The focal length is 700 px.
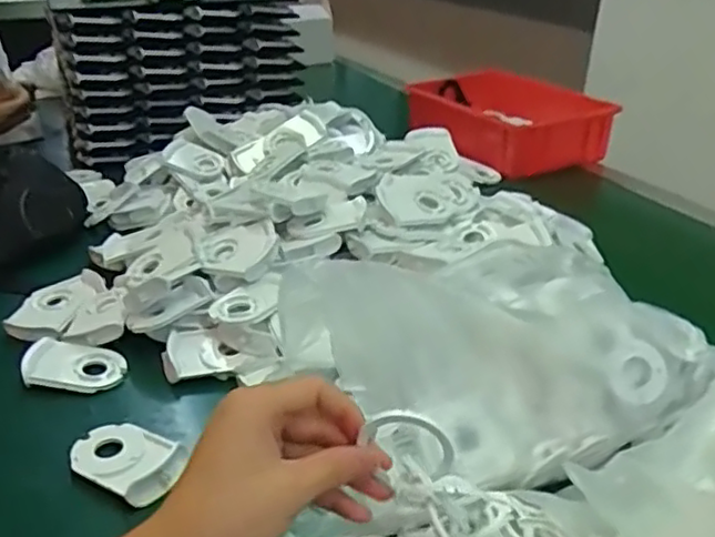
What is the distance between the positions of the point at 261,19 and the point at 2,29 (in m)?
0.825

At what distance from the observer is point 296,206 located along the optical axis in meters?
0.724

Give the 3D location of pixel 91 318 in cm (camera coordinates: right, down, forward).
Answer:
(-25.2, 4.8, 64.4)

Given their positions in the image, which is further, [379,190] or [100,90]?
[100,90]

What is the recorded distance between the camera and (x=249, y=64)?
1112 mm

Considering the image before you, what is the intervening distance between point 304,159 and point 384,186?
0.138 meters

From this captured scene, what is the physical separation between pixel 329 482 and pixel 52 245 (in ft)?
1.827

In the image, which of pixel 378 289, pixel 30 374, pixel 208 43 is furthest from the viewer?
pixel 208 43

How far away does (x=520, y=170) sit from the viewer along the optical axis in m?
1.110

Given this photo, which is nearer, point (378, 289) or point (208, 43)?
point (378, 289)

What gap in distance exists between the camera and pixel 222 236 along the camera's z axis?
28.43 inches

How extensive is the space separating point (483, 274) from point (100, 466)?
344mm

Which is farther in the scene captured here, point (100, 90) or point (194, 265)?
point (100, 90)

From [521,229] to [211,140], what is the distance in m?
0.457

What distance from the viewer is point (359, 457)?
378 mm

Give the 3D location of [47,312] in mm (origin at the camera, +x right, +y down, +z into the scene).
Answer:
(-302, 43, 658)

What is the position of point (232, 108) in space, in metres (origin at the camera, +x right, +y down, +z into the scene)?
(-0.204, -0.262, 1.125)

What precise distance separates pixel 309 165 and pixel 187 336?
0.983 feet

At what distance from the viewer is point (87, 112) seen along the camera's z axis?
1.025 metres

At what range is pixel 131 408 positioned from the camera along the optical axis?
0.557 metres

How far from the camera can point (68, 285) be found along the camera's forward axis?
70.6cm

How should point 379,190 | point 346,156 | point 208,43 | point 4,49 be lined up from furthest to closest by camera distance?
point 4,49, point 208,43, point 346,156, point 379,190

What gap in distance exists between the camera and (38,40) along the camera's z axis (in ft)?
5.158
